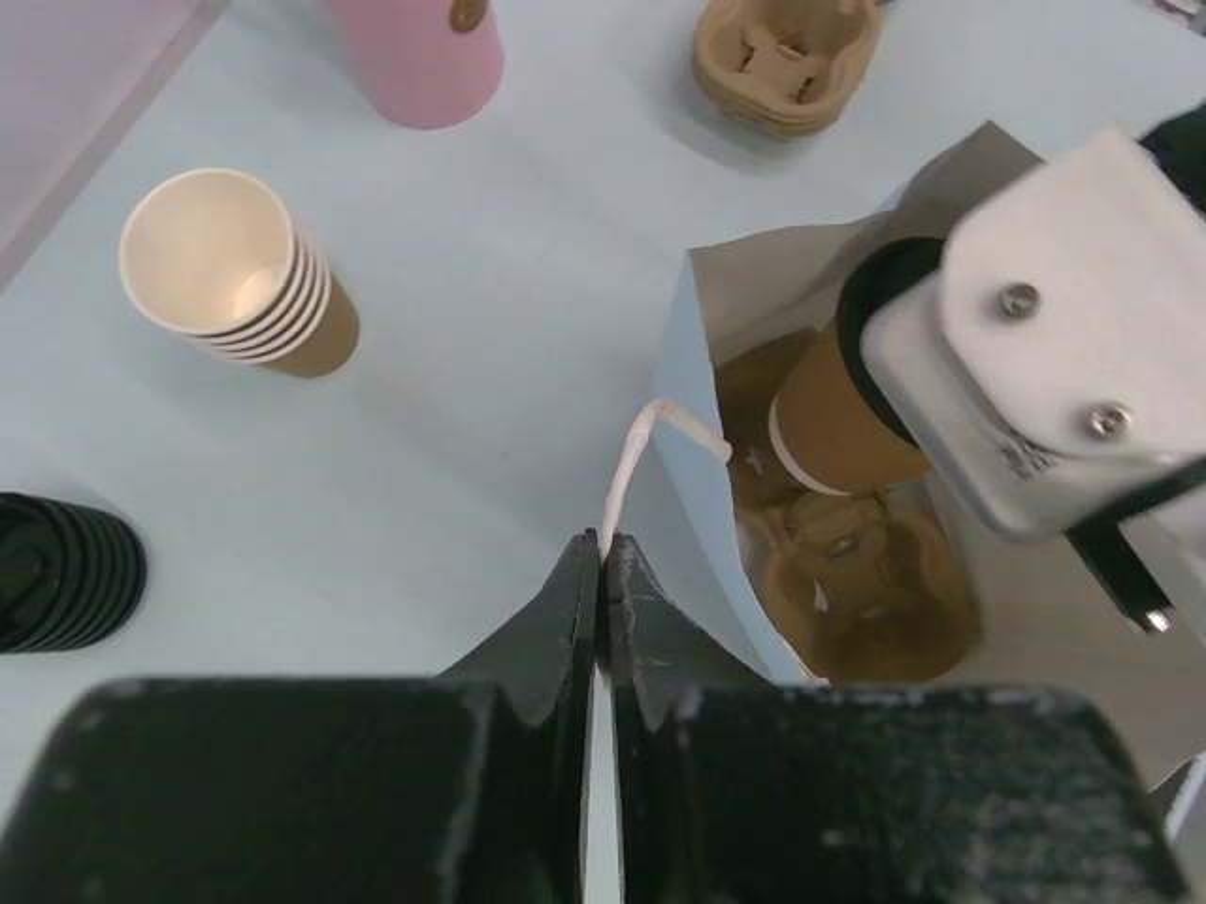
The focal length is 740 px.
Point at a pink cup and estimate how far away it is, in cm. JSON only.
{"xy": [424, 55], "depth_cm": 45.5}
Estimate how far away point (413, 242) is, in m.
0.51
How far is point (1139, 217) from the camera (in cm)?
9.8
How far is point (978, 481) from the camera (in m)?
0.11
